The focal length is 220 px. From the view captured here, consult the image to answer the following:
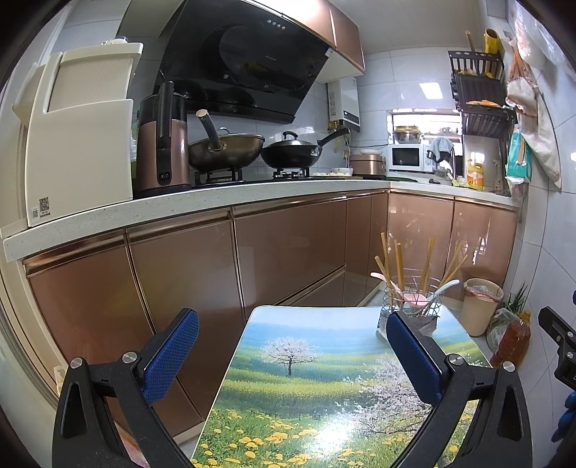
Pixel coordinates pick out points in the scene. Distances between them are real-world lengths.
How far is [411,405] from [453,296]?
1230mm

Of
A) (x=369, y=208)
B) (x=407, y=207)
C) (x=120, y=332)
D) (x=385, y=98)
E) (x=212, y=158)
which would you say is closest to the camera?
(x=120, y=332)

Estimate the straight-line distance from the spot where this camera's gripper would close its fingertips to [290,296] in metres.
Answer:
0.635

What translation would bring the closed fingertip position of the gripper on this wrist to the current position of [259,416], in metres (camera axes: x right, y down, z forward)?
(-0.056, 0.254, 0.160)

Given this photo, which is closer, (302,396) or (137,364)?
(137,364)

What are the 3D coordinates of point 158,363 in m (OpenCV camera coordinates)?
(-0.054, 0.048, 0.068)

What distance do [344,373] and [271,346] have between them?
17.7 cm

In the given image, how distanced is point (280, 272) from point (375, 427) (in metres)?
0.520

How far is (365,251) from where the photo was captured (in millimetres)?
1185

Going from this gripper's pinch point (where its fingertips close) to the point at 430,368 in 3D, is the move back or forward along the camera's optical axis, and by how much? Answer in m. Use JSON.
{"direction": "back", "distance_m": 0.069}

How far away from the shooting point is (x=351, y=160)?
1.721 meters

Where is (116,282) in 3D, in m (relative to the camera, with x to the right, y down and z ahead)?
(-0.349, 0.074, 0.335)

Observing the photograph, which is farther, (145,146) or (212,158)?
(212,158)

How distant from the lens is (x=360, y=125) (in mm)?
1805

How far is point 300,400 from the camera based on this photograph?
0.325 meters

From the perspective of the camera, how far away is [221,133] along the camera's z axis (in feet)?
2.533

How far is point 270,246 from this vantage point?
0.642m

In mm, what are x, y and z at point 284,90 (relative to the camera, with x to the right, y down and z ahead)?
(-44, -850, 1008)

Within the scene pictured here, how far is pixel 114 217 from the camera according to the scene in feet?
1.025

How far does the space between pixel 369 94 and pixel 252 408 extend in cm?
230.5

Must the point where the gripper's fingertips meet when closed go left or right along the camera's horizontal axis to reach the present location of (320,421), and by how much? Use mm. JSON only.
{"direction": "right", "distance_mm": 47}

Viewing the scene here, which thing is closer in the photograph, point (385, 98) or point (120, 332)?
point (120, 332)

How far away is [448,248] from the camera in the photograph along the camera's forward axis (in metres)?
1.137

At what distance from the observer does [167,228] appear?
0.407 m

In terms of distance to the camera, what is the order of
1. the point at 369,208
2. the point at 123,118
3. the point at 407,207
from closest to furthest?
the point at 123,118 < the point at 369,208 < the point at 407,207

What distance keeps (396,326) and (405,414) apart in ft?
1.097

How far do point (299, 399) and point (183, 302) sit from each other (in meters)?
0.332
